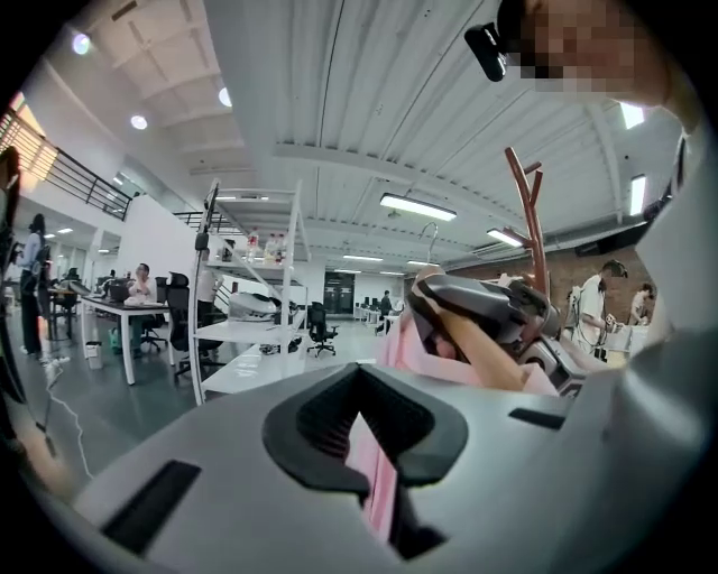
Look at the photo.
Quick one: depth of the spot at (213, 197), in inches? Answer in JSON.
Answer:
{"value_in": 32.4}
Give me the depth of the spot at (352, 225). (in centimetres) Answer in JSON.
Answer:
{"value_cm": 380.6}
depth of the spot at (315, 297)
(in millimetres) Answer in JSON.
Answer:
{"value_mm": 5288}
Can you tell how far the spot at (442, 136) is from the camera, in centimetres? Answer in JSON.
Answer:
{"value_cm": 133.3}
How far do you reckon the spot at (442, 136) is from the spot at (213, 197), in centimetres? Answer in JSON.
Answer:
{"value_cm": 212.3}
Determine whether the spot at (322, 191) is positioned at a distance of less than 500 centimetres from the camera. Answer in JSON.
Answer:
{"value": true}
